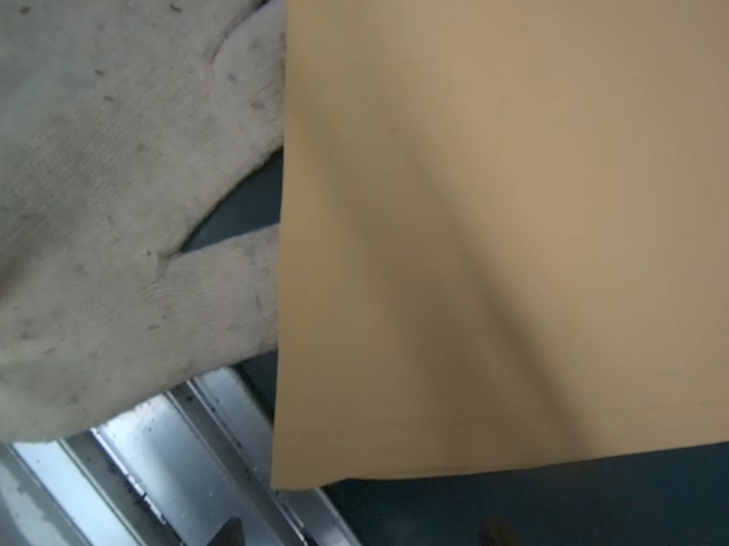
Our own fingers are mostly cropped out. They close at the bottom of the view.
- how much left or right till im lined up with the cloth at (25,132)
Give it in m. A rough figure will do.
= 0.08 left
- Along the gripper's axis, how far is the cloth at (25,132) ahead of the jaws, in m? A rough figure will do.
= 0.04
- Homework: in the wrist camera image, how far above or below the gripper axis is the cloth at (25,132), in m? A rough figure will do.
= 0.08 up
